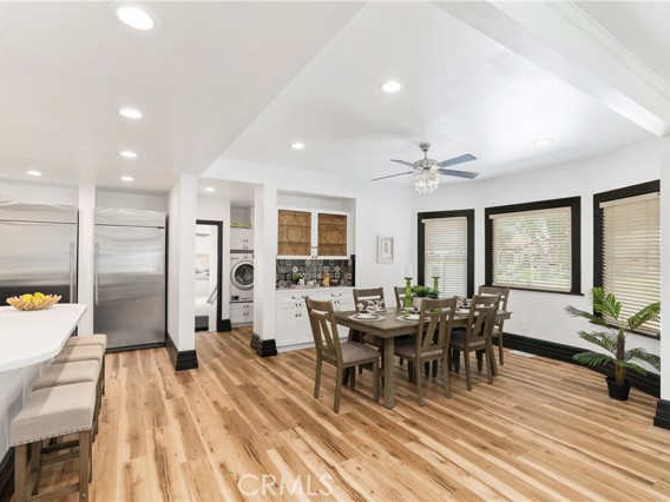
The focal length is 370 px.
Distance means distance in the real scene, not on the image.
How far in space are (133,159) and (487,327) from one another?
3976 mm

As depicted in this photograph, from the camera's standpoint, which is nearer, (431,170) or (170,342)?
(431,170)

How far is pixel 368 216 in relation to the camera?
604 cm

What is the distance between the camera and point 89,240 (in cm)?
519

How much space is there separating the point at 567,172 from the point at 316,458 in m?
4.56

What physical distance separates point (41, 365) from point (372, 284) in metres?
4.29

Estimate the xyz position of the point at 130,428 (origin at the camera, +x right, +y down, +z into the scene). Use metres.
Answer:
(-1.56, 1.36, 2.89)

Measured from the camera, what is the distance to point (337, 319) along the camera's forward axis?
3.76 m

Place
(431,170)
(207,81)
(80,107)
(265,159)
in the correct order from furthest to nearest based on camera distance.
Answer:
(265,159), (431,170), (80,107), (207,81)

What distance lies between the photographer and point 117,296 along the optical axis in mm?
5270

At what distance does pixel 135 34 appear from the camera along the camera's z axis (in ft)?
5.40

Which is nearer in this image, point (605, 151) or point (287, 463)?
point (287, 463)

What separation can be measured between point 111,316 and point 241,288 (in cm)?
219

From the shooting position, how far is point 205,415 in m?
3.13

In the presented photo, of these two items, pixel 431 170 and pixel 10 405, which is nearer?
pixel 10 405

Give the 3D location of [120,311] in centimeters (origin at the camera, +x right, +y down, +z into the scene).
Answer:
(-298, 85, 528)

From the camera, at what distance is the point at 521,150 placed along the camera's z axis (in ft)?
13.9

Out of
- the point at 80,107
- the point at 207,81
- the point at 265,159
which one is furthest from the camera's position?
the point at 265,159

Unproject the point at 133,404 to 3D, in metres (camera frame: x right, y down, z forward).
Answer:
(-1.78, 1.37, 3.35)

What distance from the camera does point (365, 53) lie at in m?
2.23

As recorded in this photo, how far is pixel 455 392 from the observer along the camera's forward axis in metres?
3.59

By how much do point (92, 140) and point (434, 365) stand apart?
155 inches

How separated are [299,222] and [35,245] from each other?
3341 mm
